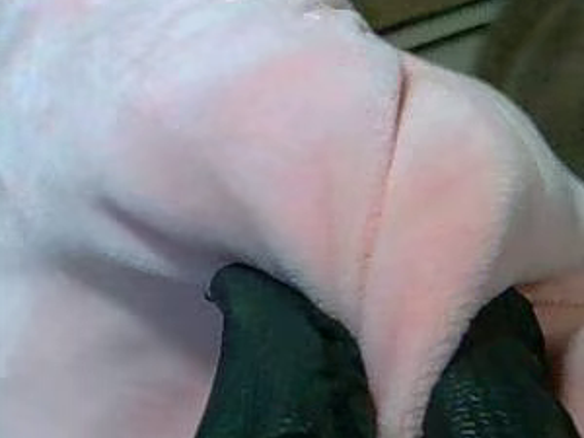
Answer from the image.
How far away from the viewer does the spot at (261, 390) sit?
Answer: 65 millimetres.
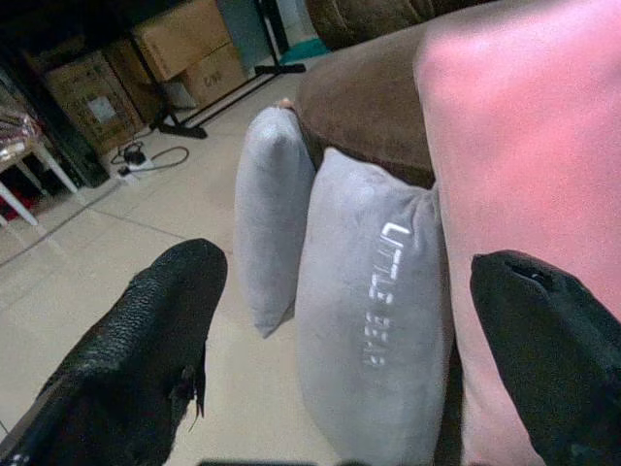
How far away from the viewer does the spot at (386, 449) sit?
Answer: 484 millimetres.
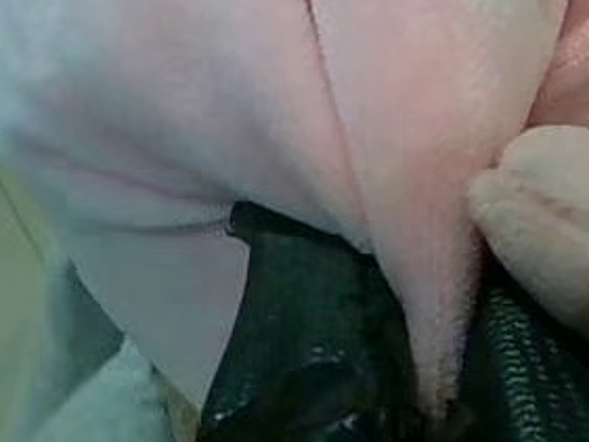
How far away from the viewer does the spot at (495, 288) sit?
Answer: 67 millimetres.
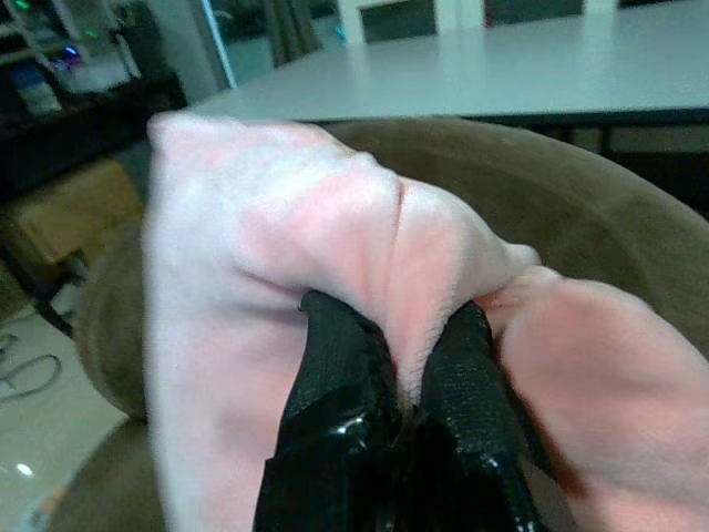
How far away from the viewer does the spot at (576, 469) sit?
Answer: 74 millimetres.
